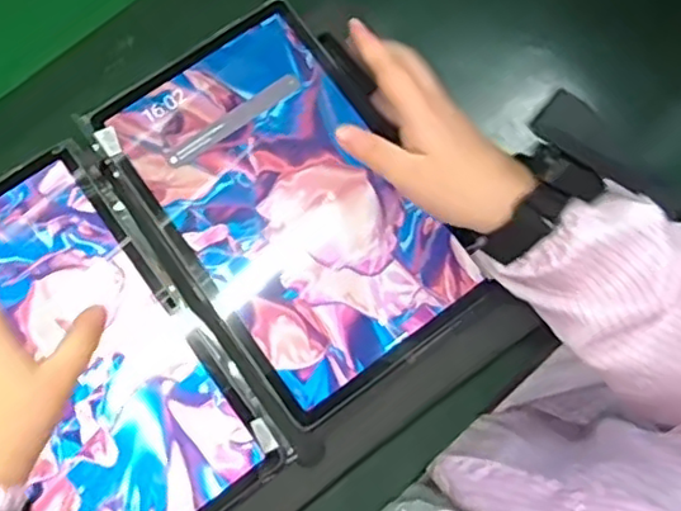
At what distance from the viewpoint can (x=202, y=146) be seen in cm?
48.9

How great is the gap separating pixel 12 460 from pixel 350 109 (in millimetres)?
306

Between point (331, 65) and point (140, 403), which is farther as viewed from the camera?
point (331, 65)

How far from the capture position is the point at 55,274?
0.457 meters

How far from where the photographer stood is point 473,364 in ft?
1.574

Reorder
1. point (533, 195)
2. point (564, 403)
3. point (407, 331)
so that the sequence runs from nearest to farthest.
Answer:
point (533, 195)
point (407, 331)
point (564, 403)

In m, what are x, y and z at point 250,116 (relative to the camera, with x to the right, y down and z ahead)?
(-0.064, -0.098, 0.498)

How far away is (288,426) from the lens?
1.513ft

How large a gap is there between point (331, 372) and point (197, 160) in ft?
0.549

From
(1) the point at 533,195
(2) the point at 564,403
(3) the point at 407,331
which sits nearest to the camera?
(1) the point at 533,195

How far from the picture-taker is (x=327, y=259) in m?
0.485

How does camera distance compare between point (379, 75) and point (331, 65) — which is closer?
point (379, 75)

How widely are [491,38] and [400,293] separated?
31.8 centimetres

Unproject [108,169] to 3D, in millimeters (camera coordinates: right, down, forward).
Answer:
(-158, -58, 476)

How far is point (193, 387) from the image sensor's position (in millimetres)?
455

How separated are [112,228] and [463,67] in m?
0.391

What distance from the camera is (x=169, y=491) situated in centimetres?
44.2

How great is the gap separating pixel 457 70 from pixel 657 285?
0.351m

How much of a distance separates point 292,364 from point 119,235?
0.462 feet

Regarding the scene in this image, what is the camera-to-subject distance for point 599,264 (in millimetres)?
420

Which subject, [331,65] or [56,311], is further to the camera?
[331,65]

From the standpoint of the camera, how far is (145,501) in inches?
17.28

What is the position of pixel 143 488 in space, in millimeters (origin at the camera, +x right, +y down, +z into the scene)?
(-120, 141, 440)
